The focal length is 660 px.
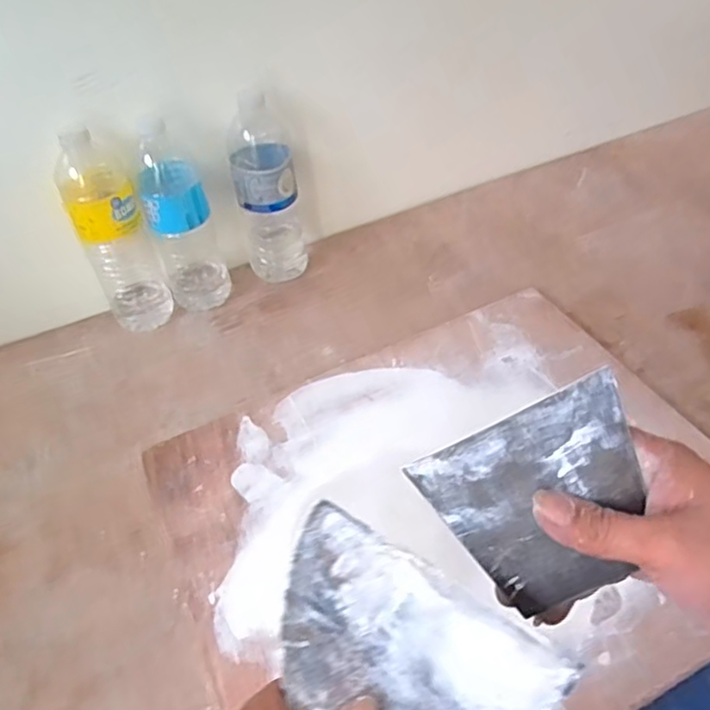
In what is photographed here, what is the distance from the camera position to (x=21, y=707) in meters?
0.52

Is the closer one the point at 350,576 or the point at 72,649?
the point at 350,576

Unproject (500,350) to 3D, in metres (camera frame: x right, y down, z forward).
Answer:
(0.162, -0.005, 0.732)

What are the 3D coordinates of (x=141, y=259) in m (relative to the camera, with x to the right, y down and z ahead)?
(-0.273, -0.122, 0.843)

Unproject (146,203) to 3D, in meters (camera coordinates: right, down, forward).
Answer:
(-0.234, -0.170, 0.739)

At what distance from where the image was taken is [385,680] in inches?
11.70

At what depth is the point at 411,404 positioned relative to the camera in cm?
69.5

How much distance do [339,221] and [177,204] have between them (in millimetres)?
259

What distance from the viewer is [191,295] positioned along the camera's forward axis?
2.793 feet

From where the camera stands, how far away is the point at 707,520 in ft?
0.93

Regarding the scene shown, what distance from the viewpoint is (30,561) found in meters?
0.62

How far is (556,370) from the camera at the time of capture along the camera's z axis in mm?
710

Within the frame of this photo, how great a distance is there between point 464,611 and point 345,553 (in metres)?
0.06

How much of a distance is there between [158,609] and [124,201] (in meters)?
0.43

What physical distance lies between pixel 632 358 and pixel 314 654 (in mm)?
564

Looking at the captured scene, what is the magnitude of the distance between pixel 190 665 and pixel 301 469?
19.5cm

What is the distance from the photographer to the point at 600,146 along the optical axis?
104.8 centimetres

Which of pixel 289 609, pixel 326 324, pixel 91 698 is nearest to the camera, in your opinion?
pixel 289 609

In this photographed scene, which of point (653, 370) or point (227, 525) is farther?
point (653, 370)

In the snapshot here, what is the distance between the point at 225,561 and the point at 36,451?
0.897ft

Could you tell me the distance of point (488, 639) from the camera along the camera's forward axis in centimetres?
30.4

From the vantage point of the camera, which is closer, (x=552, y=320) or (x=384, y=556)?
(x=384, y=556)

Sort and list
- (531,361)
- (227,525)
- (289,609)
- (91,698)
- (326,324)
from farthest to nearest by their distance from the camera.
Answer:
(326,324) > (531,361) > (227,525) > (91,698) > (289,609)
